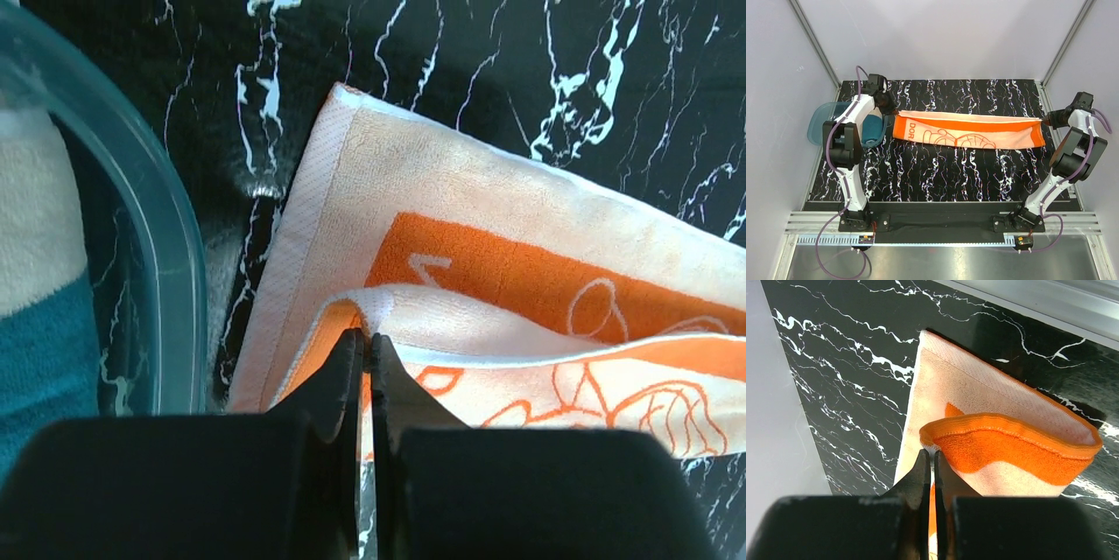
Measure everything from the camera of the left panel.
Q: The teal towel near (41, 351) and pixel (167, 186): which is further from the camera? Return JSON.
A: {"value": "pixel (167, 186)"}
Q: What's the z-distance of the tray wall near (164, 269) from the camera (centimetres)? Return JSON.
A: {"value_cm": 20.0}
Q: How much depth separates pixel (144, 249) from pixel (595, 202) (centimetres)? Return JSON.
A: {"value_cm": 8.6}
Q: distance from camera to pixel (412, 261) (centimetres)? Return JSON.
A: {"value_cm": 24.3}
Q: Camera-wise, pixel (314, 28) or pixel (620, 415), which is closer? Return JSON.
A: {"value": "pixel (314, 28)"}
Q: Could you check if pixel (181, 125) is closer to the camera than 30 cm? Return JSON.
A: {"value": true}
